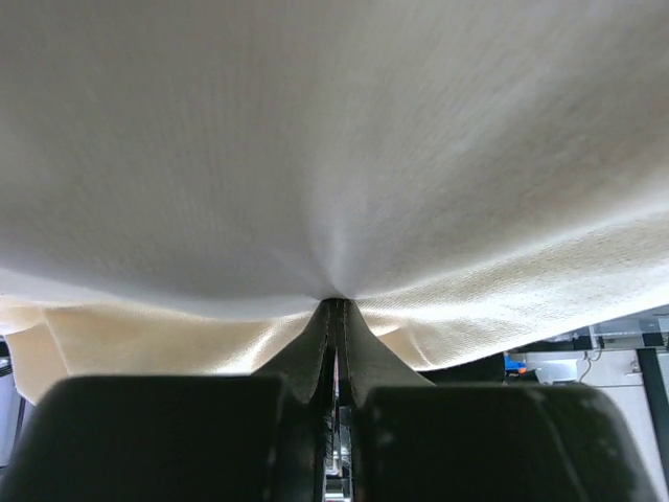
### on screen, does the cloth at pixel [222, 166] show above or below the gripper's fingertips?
The cloth at pixel [222, 166] appears above the gripper's fingertips in the photo.

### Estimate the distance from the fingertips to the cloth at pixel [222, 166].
Something like 80 millimetres.

